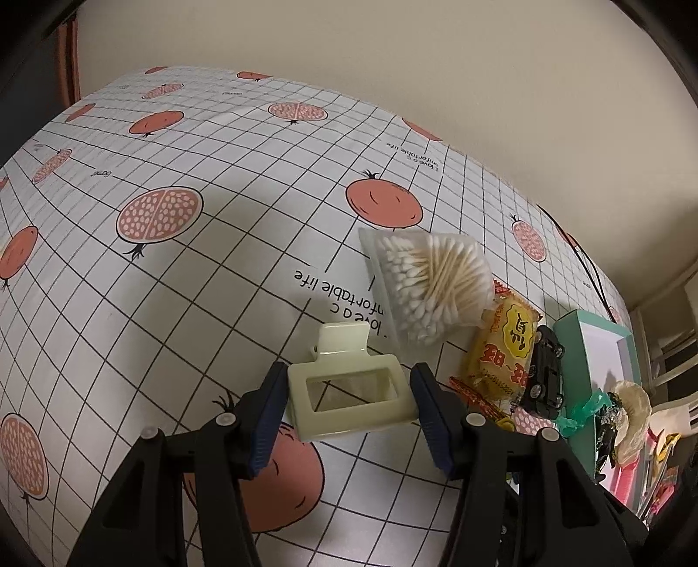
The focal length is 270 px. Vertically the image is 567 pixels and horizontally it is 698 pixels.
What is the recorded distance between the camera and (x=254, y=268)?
15.4cm

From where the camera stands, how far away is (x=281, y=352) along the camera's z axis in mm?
136

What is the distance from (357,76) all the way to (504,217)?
308mm

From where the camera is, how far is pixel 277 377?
0.098 metres

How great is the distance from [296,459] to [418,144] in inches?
13.58

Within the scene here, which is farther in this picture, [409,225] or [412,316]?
[409,225]

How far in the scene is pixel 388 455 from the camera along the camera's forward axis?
124 millimetres

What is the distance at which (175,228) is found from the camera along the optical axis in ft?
0.496

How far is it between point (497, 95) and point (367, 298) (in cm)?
37.4

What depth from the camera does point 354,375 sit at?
0.374ft

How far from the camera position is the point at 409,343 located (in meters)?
0.159

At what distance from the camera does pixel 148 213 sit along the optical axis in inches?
5.91

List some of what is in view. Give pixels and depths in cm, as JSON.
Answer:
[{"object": "cream hair clip", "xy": [349, 392], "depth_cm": 13.5}, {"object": "tabletop", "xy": [196, 305], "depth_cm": 13.4}]

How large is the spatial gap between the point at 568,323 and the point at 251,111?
16.19 inches

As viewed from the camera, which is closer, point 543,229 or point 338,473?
point 338,473

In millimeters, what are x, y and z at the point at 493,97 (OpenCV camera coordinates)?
(214, -296, 263)

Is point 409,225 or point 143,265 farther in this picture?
point 409,225

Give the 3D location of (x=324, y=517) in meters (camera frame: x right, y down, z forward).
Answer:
(-0.011, 0.107, 0.100)
